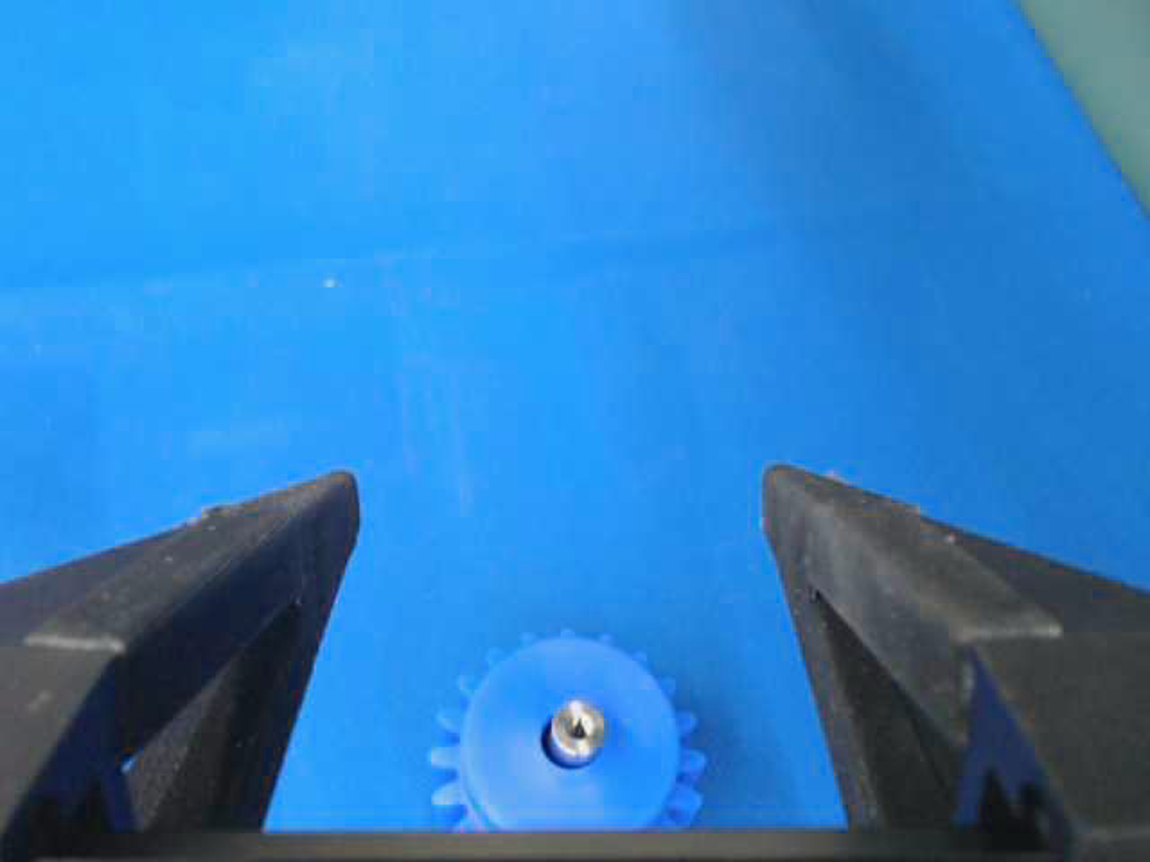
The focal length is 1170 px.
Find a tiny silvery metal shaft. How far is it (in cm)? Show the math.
Pixel: (577, 735)
Edge pixels: (570, 767), (583, 700)
Apparent size = √((583 − 570)² + (767 − 700)²) = 68 px
Real size ≈ 1.5 cm
Distance from the camera = focal length × real size / apparent size = 1170 × 1.5 / 68 = 25.8 cm
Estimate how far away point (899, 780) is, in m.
0.12
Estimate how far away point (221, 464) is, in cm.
34.1
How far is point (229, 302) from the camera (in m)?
0.37
